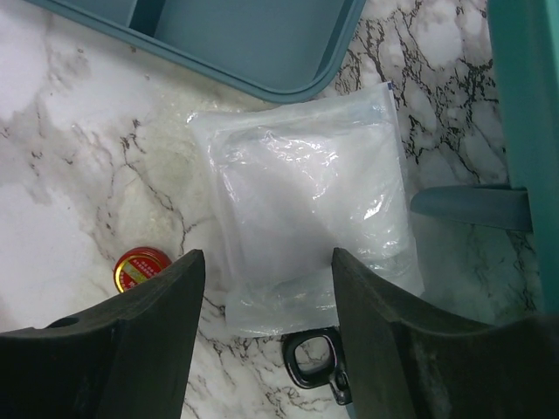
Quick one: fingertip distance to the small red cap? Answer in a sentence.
Distance is 2.3 inches.
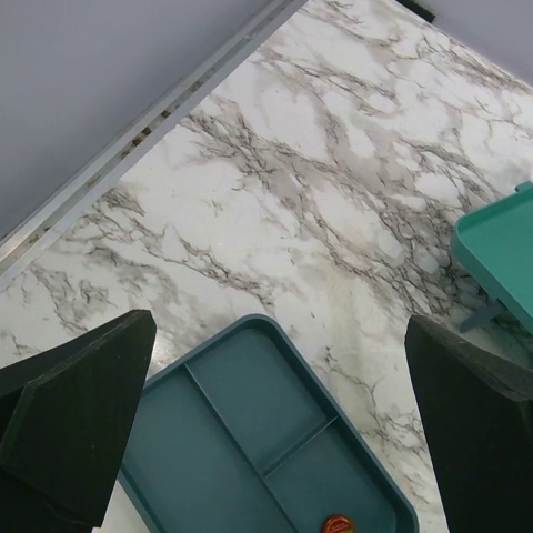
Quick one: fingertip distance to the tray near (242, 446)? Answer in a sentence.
Distance is 9.0 inches.
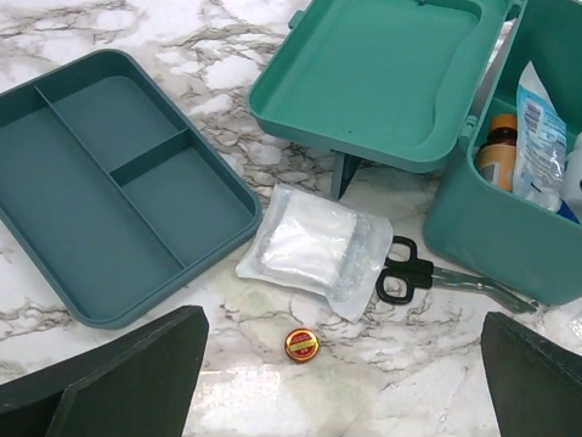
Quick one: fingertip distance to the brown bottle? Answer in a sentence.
Distance is 11.8 inches.
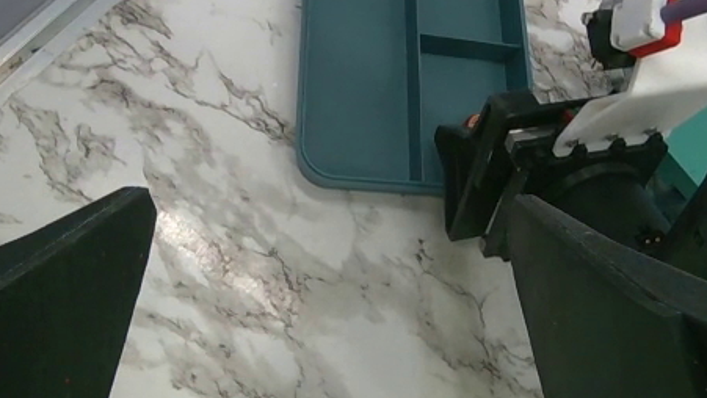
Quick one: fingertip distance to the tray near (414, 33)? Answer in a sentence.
Distance is 11.4 inches.
